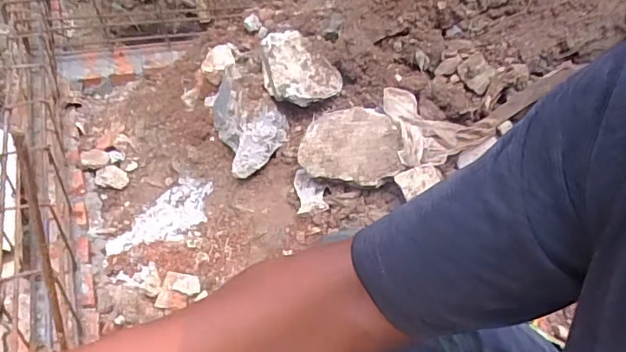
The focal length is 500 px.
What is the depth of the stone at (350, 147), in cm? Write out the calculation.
Edges: (298, 146), (400, 146)
True span ≈ 19.7 cm
Span in the image = 400 - 298 = 102 px
Distance = focal length · true span / span in the image = 500 · 19.7 / 102 = 96.6 cm
